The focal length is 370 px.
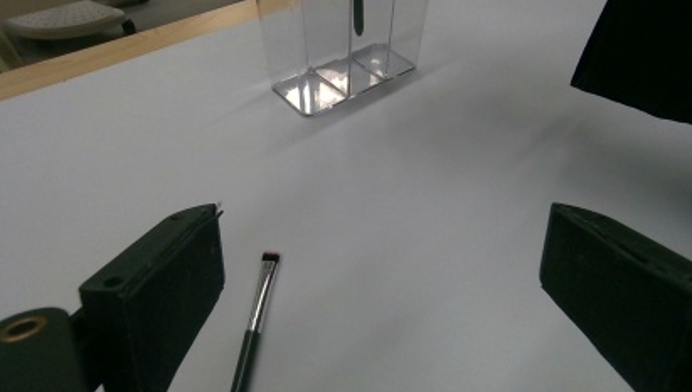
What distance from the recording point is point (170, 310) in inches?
2.80

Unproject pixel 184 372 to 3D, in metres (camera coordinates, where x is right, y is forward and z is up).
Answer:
(-0.076, 0.168, -0.083)

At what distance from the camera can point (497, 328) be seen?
0.606ft

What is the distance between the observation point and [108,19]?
1.487 metres

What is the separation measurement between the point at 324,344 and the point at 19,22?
1.921m

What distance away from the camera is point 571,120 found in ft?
0.970

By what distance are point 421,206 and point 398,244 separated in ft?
0.113

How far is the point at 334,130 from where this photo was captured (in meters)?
0.283

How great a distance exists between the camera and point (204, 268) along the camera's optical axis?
0.275 feet

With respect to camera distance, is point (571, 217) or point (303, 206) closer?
point (571, 217)

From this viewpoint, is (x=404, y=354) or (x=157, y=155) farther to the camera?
(x=157, y=155)

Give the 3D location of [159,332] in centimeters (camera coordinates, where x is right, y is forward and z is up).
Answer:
(-3.5, 6.7, -2.6)

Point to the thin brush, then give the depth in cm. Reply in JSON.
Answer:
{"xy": [258, 322], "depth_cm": 18.3}

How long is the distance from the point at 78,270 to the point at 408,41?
0.942 feet

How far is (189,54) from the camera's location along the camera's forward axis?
1.160 feet

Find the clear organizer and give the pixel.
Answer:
[346,54]

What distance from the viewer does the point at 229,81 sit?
325 mm

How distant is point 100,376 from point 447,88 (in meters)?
0.318
